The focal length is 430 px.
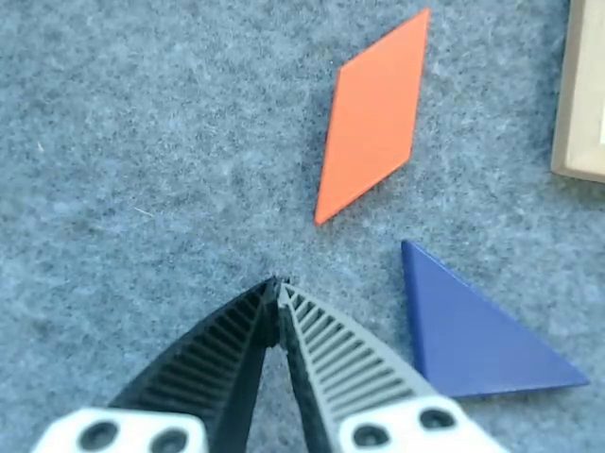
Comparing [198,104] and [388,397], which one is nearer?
[388,397]

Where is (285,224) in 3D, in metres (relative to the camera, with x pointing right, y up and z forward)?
(-0.006, 0.001, 0.133)

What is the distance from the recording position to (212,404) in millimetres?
82

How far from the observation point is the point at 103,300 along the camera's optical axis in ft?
0.43

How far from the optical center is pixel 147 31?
0.14m

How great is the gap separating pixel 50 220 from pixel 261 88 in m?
0.08

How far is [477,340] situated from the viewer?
0.12m

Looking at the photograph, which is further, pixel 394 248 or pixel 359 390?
pixel 394 248

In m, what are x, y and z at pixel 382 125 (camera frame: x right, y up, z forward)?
(0.023, 0.030, 0.125)

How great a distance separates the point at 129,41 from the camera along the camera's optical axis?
138 mm

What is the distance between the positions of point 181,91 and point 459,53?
8.9cm

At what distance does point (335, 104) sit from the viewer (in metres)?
0.13

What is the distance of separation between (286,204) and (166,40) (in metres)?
0.07

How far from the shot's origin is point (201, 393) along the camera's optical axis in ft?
0.28

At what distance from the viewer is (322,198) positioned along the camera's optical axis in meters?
0.12

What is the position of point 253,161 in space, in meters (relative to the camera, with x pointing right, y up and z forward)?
(-0.015, 0.020, 0.134)

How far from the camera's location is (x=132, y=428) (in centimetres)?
7.1

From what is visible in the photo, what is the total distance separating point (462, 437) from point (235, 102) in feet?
0.36

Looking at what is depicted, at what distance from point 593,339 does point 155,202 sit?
0.457 ft

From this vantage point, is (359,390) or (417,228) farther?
(417,228)
